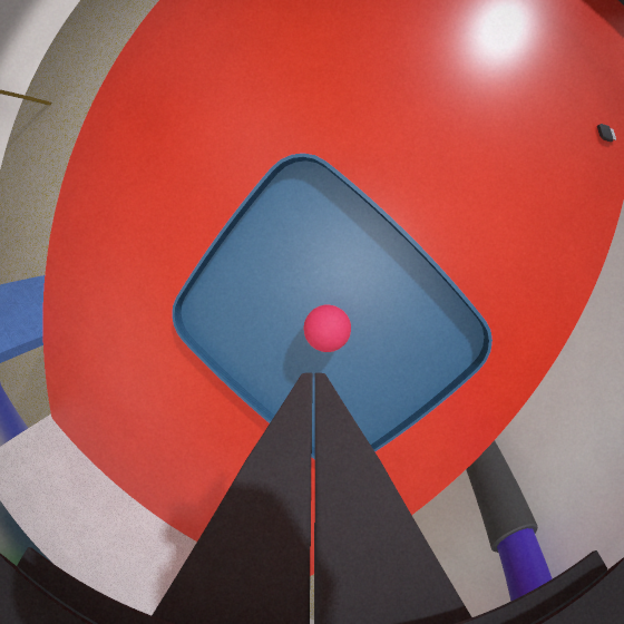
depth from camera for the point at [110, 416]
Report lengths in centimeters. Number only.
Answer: 36.4
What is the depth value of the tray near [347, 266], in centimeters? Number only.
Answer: 23.6
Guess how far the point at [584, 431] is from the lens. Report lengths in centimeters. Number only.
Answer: 28.7
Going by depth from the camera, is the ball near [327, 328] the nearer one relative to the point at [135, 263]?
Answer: yes
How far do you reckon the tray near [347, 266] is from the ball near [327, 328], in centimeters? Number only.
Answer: 6.0
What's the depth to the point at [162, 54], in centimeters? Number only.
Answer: 21.1
